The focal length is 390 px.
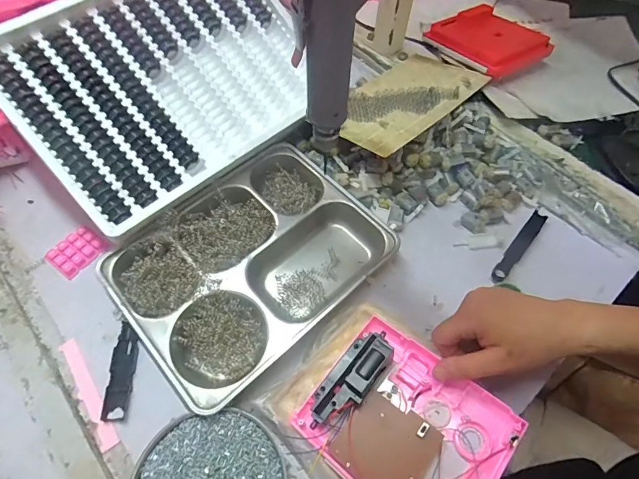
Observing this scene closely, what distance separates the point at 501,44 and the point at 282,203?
1.427 feet

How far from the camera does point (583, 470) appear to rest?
1.288 feet

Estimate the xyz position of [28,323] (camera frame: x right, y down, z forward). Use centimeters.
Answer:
(-32.1, 9.3, 43.2)

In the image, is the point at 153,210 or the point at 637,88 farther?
the point at 637,88

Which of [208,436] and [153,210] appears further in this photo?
[153,210]

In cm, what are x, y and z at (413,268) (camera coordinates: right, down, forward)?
(11.5, 3.5, 47.6)

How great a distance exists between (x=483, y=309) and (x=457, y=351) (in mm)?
48

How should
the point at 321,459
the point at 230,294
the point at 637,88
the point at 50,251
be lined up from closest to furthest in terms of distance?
the point at 321,459
the point at 230,294
the point at 50,251
the point at 637,88

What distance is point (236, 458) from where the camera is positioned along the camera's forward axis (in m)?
0.36

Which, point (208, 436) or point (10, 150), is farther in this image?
point (10, 150)

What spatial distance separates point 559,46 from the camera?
0.69m

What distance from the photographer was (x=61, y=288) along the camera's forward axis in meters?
0.46

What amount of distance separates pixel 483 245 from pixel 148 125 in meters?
0.43

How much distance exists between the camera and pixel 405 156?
0.52m

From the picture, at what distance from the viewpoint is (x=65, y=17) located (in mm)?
442

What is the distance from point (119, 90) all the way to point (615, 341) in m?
0.56

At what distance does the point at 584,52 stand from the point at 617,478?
0.67 metres

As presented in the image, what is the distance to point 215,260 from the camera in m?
0.44

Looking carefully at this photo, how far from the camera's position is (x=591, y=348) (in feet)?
1.06

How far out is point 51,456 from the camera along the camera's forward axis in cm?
36.7

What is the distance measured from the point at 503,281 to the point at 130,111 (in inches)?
18.85

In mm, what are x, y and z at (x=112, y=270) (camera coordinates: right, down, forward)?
(-226, 34, 427)

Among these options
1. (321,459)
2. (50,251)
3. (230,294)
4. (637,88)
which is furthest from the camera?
(637,88)
